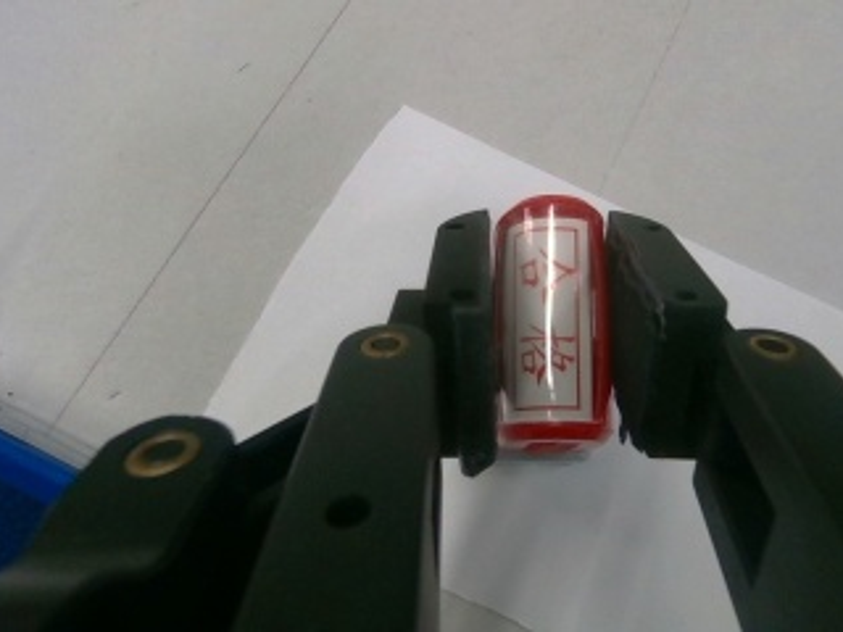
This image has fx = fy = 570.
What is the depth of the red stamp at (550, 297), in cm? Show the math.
Real size ≈ 4.8 cm
Edges: (548, 195), (555, 451)
Apparent size = √((555 − 548)² + (451 − 195)²) = 256 px
Depth = focal length × real size ÷ apparent size = 570 × 4.8 ÷ 256 = 10.7 cm
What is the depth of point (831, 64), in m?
0.173
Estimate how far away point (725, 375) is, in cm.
7.8
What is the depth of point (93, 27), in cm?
16.1
